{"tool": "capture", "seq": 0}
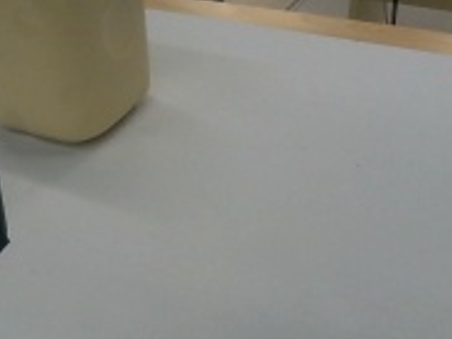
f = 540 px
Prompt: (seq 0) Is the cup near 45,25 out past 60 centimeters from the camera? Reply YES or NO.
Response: NO

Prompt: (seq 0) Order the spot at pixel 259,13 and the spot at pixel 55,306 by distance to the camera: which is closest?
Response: The spot at pixel 55,306

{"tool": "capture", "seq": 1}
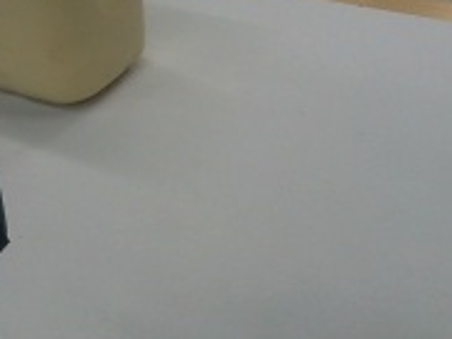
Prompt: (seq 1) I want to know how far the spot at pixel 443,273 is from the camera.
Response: Approx. 20.6 centimeters

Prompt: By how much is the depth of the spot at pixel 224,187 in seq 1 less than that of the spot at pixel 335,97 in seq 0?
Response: 11.2 centimeters

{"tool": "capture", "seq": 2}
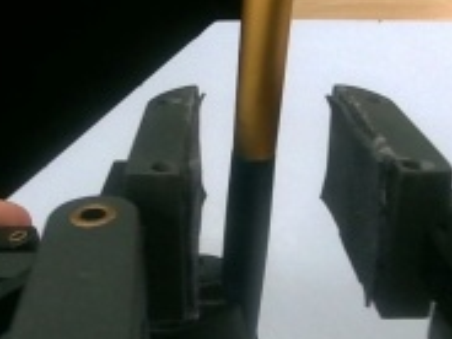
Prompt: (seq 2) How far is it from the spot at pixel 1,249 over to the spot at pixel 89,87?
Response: Approx. 113.2 centimeters

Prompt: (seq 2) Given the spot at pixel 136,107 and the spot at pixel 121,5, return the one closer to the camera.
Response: The spot at pixel 136,107

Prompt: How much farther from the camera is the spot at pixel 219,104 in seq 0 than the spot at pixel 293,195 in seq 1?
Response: 11.1 centimeters

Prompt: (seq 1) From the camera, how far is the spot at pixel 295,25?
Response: Approx. 39.2 centimeters

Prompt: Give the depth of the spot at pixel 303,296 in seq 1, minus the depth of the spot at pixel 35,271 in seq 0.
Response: -3.6 centimeters

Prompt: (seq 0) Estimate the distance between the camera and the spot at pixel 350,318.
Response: Approx. 21.1 centimeters

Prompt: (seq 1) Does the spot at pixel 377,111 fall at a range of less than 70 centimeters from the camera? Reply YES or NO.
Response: YES

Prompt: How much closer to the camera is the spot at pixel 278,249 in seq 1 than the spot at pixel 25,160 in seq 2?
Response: 91.3 centimeters

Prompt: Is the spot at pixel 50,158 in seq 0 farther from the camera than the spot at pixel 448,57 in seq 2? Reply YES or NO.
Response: NO

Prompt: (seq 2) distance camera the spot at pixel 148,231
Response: Approx. 7.6 centimeters

